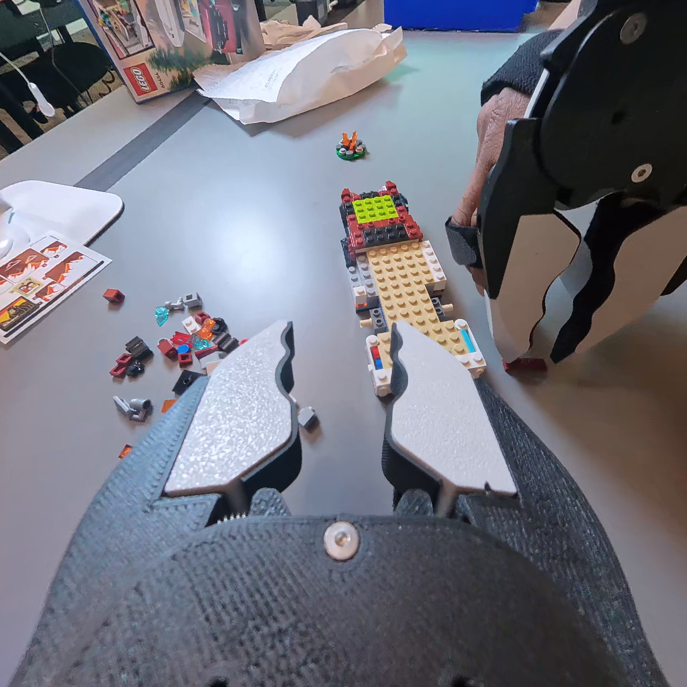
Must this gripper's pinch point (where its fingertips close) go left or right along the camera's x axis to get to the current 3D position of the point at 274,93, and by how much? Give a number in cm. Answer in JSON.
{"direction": "left", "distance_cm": 7.8}

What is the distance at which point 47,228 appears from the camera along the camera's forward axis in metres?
0.28

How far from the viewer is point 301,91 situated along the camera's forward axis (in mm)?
347

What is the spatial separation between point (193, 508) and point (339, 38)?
1.616 ft

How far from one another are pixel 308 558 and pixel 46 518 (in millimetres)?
201

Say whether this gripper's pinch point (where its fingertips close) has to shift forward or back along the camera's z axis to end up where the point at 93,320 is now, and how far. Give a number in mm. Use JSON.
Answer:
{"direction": "forward", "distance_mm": 82}

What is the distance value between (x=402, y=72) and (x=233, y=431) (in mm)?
550

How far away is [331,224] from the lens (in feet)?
0.86

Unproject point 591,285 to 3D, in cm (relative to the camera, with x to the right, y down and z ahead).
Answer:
(12.3, -2.9, 14.3)

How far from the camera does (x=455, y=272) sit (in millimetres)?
225

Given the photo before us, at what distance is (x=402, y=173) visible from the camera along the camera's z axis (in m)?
0.29

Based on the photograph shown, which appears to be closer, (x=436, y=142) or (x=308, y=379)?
(x=308, y=379)

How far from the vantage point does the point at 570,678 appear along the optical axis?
37mm

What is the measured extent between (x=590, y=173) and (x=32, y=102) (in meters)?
2.46

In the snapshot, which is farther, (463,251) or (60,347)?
(60,347)

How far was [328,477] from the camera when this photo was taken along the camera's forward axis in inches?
6.27

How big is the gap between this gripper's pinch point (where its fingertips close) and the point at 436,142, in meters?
0.30

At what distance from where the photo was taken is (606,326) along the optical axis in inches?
5.69

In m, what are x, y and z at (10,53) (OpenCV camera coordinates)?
(-1.307, -1.138, 1.133)

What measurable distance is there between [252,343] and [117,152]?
16.70 inches

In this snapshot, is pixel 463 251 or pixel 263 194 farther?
pixel 263 194

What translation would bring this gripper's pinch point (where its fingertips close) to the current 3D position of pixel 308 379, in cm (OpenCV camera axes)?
(-2.2, 3.2, 4.5)

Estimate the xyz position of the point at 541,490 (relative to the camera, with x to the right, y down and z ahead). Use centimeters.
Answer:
(4.2, 3.1, 6.2)

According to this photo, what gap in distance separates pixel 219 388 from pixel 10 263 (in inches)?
12.56

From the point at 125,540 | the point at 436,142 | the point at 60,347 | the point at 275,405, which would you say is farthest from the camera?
the point at 436,142

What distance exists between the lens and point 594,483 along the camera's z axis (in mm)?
148

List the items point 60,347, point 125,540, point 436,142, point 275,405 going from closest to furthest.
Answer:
point 125,540
point 275,405
point 60,347
point 436,142
